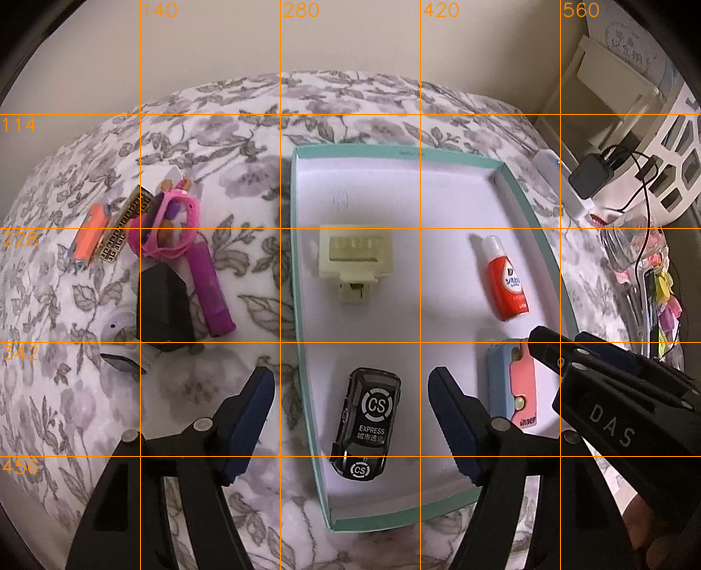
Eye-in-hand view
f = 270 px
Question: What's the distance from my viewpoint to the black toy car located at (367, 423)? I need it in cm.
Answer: 13.8 cm.

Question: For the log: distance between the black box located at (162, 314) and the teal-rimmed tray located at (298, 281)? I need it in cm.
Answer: 9.3 cm.

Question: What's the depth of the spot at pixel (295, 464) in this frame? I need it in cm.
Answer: 15.2 cm.

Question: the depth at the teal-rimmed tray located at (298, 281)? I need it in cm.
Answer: 17.6 cm.

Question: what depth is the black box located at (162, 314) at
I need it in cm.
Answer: 13.8 cm.

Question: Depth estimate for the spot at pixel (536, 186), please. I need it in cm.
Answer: 28.0 cm.

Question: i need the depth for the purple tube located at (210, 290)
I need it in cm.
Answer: 18.0 cm.

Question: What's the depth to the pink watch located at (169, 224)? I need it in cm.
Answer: 18.7 cm.

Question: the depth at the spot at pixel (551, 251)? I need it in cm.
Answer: 19.8 cm.

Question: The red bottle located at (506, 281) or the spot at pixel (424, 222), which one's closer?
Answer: The red bottle located at (506, 281).

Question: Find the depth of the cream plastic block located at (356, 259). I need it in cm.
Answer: 18.0 cm.

